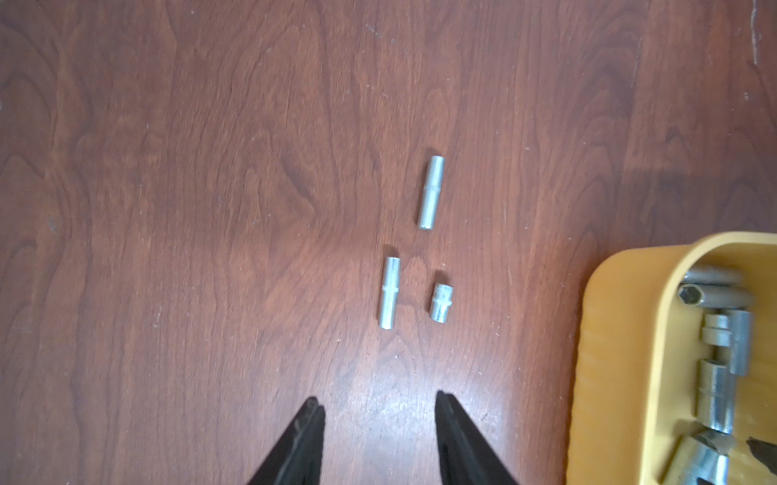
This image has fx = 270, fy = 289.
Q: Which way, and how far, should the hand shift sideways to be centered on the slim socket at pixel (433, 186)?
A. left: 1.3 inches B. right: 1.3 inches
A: B.
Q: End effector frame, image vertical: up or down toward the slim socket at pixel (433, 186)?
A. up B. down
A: A.
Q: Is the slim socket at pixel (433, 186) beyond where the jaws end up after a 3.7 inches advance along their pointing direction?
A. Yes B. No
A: A.
